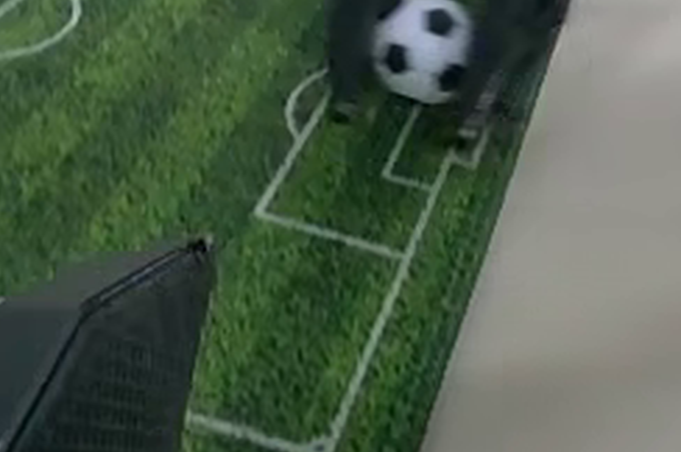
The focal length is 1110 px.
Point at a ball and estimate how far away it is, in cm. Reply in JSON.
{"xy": [422, 46], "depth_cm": 21.1}
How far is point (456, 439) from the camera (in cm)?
17.0
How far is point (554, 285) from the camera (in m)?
0.20
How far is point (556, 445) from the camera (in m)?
0.17
